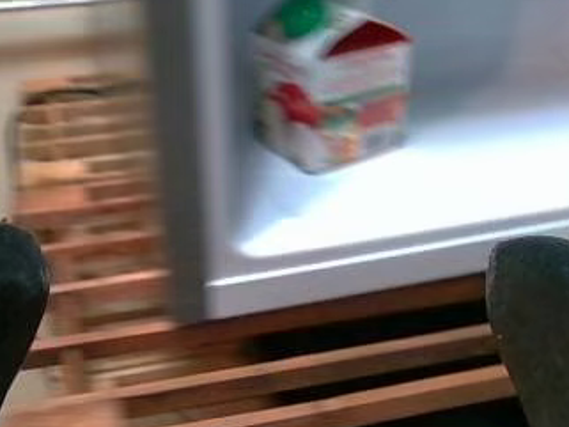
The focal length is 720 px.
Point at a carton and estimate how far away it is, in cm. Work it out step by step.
Pixel: (332, 66)
Opposite edges: (257, 71), (408, 71)
Span in the image = 408 - 257 = 151 px
Physical span ≈ 9.0 cm
Depth = focal length * physical span / span in the image = 720 * 9.0 / 151 = 42.9 cm
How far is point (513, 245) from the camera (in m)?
0.098
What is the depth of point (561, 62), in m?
0.558
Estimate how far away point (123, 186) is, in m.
0.523
